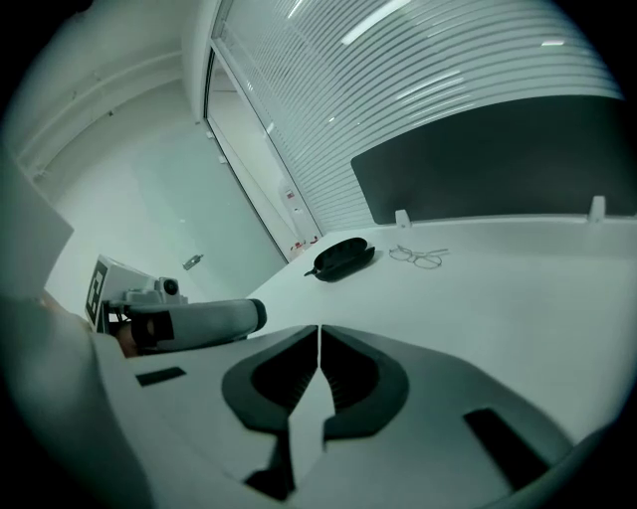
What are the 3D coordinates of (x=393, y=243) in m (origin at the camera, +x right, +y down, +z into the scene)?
(0.198, -0.028, 0.377)

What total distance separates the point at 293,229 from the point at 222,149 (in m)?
1.17

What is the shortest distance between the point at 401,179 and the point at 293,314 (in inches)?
16.97

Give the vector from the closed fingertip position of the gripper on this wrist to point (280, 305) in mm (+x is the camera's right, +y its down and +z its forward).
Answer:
(-99, 87, 277)

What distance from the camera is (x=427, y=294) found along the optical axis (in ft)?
0.67

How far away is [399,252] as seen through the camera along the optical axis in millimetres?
332

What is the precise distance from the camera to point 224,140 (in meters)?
1.25

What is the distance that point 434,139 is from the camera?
22.4cm

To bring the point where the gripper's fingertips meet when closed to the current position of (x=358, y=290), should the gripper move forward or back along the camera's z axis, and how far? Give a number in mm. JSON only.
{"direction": "forward", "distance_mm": 188}

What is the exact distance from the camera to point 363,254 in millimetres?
332

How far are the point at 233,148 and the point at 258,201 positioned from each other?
71.1 centimetres

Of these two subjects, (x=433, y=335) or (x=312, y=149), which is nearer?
(x=433, y=335)

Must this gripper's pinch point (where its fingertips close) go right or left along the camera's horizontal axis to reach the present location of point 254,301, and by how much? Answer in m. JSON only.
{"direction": "left", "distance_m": 0.040}

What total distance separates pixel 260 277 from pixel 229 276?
294mm

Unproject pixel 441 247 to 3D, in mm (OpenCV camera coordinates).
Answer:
(260, -14, 269)

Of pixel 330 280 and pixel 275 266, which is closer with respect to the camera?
pixel 330 280

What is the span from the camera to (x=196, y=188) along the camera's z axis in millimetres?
1067

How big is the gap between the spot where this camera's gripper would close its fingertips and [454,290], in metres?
0.23

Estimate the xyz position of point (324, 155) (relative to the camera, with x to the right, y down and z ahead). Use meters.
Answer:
(0.020, -0.369, 0.505)

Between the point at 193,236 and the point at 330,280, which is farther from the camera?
the point at 193,236

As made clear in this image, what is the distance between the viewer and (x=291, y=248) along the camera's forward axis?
1.75 m

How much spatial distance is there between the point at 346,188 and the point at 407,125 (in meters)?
0.29

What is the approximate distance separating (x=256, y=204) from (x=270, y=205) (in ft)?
0.69

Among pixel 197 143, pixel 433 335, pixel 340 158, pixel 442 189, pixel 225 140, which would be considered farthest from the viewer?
pixel 225 140

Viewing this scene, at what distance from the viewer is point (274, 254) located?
1.49 meters

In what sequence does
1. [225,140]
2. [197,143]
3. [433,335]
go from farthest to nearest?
[225,140], [197,143], [433,335]

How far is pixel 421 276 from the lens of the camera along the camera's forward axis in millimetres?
239
